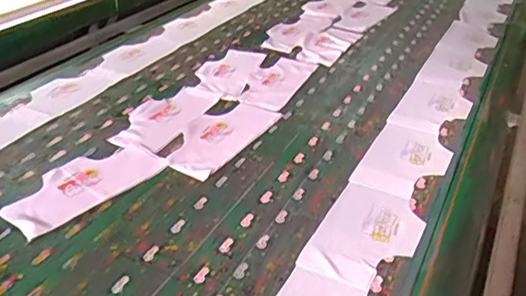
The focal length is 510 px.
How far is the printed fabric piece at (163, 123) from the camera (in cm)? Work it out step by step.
Edges: (107, 140), (219, 95)
Actual size: about 29.4 cm
Size in the image = sqrt((219 - 107)^2 + (140 - 95)^2) = 121 px
Depth = focal length * actual size / size in the image = 510 * 29.4 / 121 = 123.9 cm
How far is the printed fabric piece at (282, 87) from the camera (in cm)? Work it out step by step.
Edges: (238, 99), (317, 65)
Actual size: about 23.6 cm
Size in the image = sqrt((317 - 238)^2 + (99 - 65)^2) = 86 px
Depth = focal length * actual size / size in the image = 510 * 23.6 / 86 = 140.0 cm
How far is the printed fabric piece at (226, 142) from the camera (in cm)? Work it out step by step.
Edges: (169, 165), (281, 114)
Actual size: about 27.9 cm
Size in the image = sqrt((281 - 169)^2 + (165 - 114)^2) = 123 px
Depth = focal length * actual size / size in the image = 510 * 27.9 / 123 = 115.7 cm
